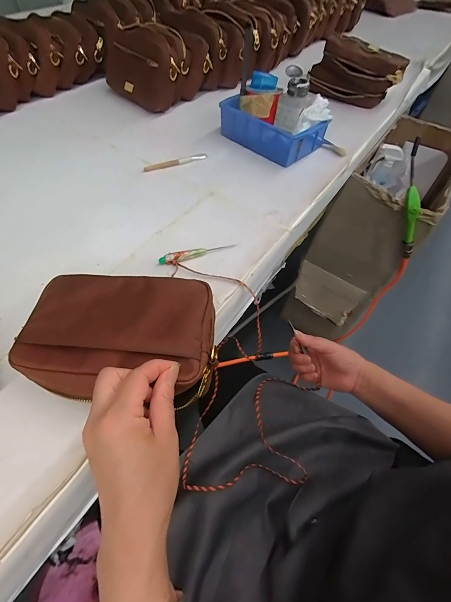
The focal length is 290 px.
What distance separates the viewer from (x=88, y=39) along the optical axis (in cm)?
72.7

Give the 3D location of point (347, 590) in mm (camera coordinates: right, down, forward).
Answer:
(99, 236, 237)

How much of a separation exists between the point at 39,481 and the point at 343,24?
1683 mm

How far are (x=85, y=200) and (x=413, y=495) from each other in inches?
23.52

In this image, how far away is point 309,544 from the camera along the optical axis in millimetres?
336

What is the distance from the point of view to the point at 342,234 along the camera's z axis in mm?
810

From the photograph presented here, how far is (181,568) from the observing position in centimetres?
35.8

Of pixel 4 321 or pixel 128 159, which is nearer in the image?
pixel 4 321

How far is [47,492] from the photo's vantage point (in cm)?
25.8

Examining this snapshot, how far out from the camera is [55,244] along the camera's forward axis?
0.446 meters

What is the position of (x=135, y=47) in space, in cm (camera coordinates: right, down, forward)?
(-20.3, -57.0, 65.3)

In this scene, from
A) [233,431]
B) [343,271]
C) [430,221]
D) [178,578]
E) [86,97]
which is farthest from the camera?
[343,271]

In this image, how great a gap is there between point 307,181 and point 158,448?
0.555 metres

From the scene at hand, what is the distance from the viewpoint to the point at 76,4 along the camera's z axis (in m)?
0.814

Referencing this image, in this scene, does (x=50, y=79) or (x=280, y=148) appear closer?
(x=280, y=148)

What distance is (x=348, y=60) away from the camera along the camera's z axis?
2.340 feet

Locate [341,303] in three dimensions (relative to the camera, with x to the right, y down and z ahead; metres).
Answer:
(0.382, 0.009, 0.955)

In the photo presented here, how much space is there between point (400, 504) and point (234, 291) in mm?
276

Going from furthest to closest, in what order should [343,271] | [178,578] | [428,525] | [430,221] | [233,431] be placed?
[343,271] → [430,221] → [233,431] → [178,578] → [428,525]

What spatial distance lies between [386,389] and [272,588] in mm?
281

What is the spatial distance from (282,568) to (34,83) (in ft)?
3.364

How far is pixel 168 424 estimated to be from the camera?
0.232 m

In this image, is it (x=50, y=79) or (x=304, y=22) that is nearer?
(x=50, y=79)
